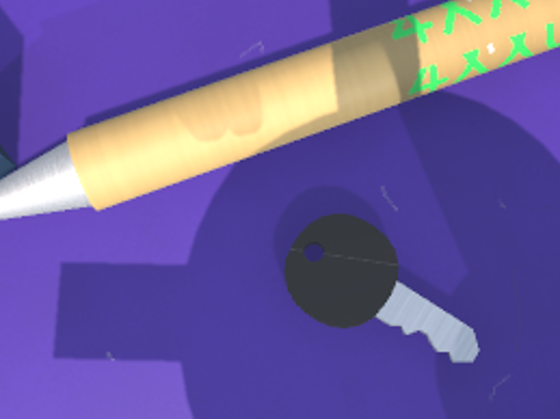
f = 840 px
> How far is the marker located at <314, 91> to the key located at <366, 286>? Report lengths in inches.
1.5 inches
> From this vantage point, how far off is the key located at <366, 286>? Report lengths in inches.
6.4 inches
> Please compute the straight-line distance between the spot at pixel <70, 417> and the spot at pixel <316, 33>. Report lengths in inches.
3.6 inches
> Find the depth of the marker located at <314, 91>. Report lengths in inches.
6.2 inches
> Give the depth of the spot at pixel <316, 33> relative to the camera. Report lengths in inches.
7.0 inches
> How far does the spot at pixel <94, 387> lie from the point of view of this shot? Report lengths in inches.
6.4 inches
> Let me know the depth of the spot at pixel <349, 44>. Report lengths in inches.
6.3 inches
